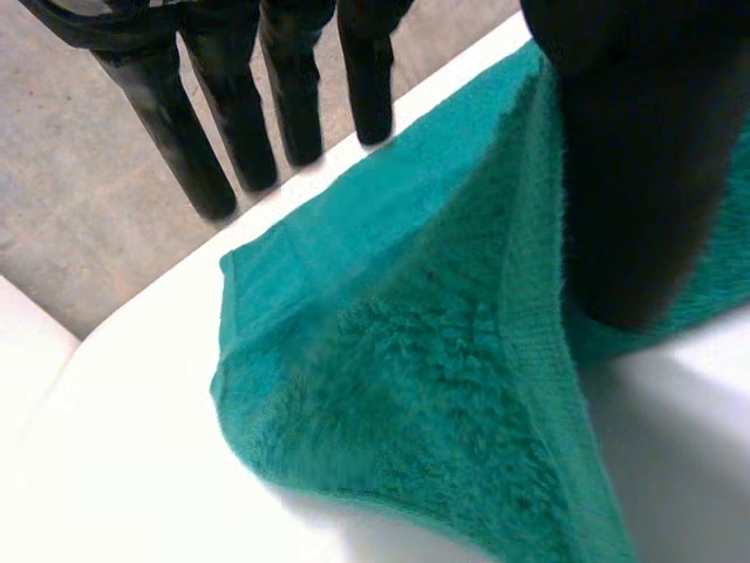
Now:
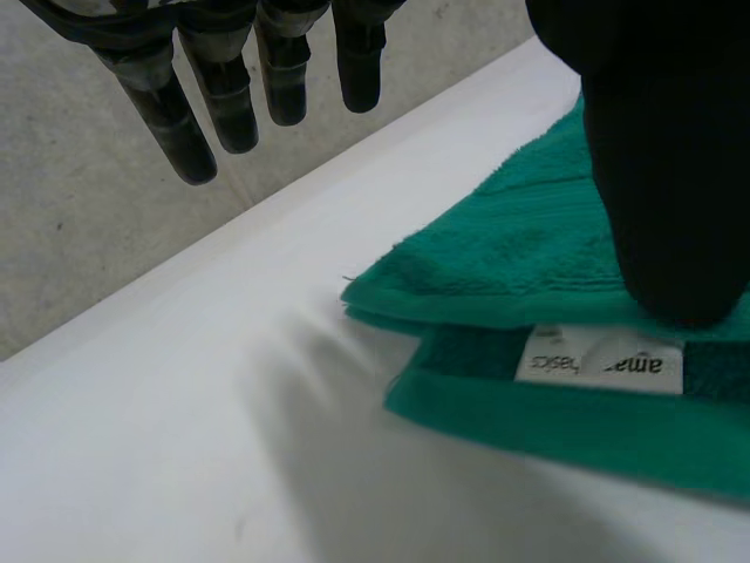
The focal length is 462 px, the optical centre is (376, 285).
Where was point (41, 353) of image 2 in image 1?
[249, 224]
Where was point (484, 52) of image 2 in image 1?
out of view
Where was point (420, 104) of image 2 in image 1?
out of view
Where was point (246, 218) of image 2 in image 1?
[417, 93]
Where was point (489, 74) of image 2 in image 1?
out of view
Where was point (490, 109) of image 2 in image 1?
out of view
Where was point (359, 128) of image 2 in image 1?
out of view
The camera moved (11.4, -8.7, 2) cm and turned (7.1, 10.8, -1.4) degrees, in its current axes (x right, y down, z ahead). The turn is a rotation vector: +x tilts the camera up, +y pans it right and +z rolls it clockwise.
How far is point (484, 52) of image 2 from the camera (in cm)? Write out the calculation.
Same point in image 1: out of view, so can't triangulate
Depth ≈ 77.2 cm
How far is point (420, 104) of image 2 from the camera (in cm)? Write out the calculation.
Same point in image 1: out of view, so can't triangulate
Depth ≈ 73.3 cm
